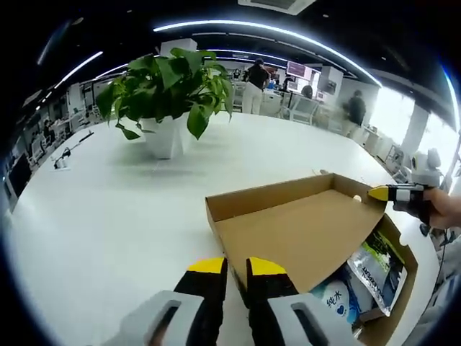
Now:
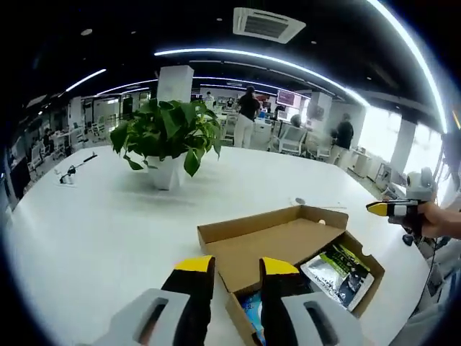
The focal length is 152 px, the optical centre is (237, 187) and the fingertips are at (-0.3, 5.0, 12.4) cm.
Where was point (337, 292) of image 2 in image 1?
[380, 291]
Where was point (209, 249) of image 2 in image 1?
[220, 229]
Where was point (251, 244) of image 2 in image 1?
[272, 222]
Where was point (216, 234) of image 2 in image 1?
[228, 209]
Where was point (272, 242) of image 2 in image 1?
[299, 221]
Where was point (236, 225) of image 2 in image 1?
[252, 196]
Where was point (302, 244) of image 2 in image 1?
[337, 226]
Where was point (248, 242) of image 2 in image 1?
[269, 219]
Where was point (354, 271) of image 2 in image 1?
[393, 264]
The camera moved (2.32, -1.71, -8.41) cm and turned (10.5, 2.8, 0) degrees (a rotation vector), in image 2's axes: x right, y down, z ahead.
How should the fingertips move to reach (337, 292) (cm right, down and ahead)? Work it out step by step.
Match in image 1: (380, 291)
Lens distortion: too large to triangulate
Estimated depth ~ 16.1 cm
Right of the camera ~ 16.3 cm
Down from the camera ~ 17.0 cm
From the fingertips = (right, down, depth) - fingertips = (16.3, 17.0, 16.1) - (-0.3, 5.0, 12.4) = (16.6, 12.0, 3.7) cm
Would closing now pinch that exact spot? no
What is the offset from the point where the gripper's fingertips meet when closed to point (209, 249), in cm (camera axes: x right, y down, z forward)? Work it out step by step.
Match in image 1: (220, 229)
Lens distortion: too large to triangulate
Estimated depth ~ 26.9 cm
Right of the camera ~ -5.3 cm
Down from the camera ~ 11.8 cm
From the fingertips = (right, down, depth) - fingertips = (-5.3, 11.8, 26.9) - (-0.3, 5.0, 12.4) = (-5.0, 6.8, 14.5) cm
Would closing now pinch that exact spot? no
